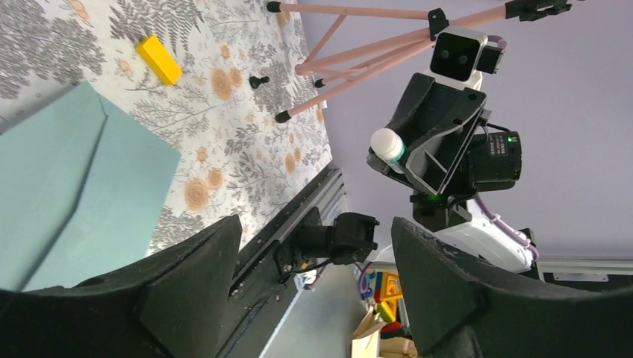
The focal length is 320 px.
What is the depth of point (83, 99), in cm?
28.9
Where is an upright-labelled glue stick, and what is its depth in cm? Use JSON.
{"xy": [387, 145], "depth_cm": 20.9}
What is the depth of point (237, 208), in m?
0.478
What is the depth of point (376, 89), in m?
0.798
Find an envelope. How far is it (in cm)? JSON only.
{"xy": [89, 165], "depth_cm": 28.9}
